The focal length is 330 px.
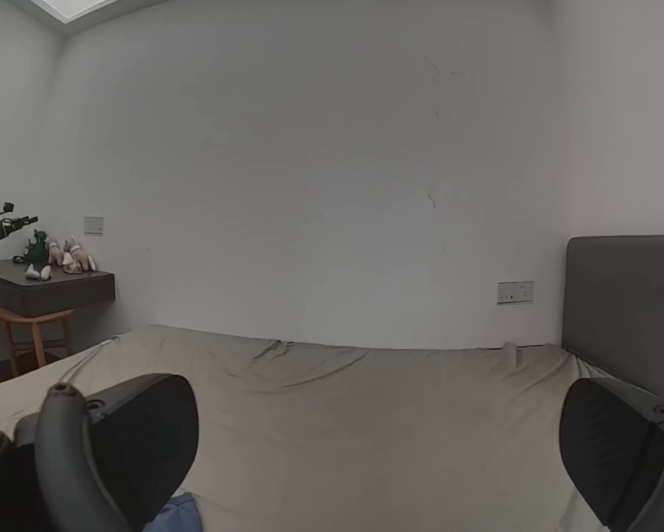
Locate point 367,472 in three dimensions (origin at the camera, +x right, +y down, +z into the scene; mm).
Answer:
(59, 440, 617)

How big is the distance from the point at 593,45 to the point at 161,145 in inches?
82.45

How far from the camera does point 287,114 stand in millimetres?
1376

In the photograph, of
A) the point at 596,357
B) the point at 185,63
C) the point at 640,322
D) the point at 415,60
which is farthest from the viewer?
the point at 185,63

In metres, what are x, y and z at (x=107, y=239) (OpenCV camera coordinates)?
(-1.252, -0.103, 1.578)

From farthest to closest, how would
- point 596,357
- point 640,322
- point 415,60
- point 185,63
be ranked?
point 185,63 → point 415,60 → point 596,357 → point 640,322

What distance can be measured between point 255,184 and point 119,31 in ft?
5.051

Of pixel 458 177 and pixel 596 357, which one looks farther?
pixel 458 177

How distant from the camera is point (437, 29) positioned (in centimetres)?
122.8

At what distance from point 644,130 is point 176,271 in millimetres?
2036

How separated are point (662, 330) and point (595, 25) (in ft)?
4.041

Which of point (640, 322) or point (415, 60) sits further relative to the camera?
point (415, 60)

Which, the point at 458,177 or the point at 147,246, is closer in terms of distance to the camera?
the point at 458,177

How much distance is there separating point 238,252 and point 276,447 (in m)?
0.937

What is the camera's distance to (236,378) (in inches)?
42.06

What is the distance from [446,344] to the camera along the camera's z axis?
1.364 m

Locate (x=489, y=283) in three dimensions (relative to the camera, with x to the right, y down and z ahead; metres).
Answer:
(0.672, 0.091, 1.311)

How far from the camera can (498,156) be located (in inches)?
49.23

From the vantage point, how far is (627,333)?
2.546ft

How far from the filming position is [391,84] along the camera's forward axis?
1292mm

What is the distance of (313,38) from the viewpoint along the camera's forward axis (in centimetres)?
132.5

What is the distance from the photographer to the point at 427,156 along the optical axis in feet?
4.266

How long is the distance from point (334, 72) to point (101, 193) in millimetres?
1426
